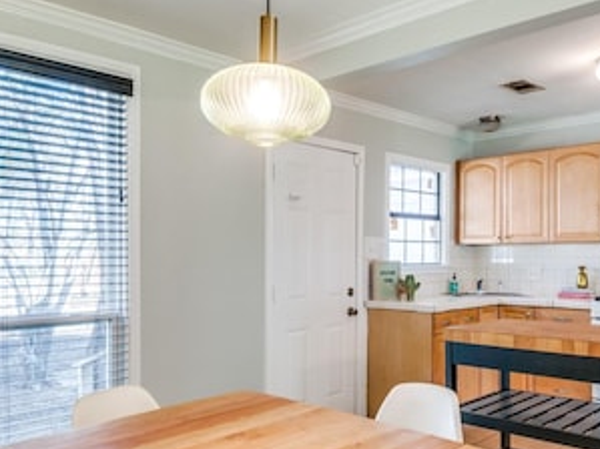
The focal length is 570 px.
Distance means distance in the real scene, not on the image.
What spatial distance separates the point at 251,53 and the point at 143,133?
2.66 feet

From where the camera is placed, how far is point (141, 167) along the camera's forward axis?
320 cm

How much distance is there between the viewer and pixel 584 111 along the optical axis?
15.0 feet

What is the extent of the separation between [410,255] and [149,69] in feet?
8.49

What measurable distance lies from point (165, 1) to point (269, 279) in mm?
1676

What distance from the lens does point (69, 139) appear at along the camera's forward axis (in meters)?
3.00

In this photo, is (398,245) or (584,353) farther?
(398,245)

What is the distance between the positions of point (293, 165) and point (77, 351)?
1805 millimetres

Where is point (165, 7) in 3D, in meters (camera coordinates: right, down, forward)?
(-0.62, -1.01, 2.95)

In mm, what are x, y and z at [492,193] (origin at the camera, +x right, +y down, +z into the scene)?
(1705, -259, 4983)

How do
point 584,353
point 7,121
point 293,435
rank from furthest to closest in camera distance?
point 7,121, point 584,353, point 293,435

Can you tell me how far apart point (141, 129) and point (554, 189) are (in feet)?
10.5

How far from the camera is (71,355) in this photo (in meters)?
2.92

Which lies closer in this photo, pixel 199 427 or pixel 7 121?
pixel 199 427

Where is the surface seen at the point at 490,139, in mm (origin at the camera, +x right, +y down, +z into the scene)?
(1803, -780, 5380)

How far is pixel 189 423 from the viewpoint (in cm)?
177

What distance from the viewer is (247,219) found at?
362 centimetres

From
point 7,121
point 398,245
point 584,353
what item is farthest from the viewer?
point 398,245

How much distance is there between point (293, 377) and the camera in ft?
12.6

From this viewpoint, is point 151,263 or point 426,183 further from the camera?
point 426,183

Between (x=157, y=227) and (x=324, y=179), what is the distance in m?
1.37

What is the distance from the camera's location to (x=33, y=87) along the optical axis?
293 cm

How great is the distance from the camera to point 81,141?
3.04 m
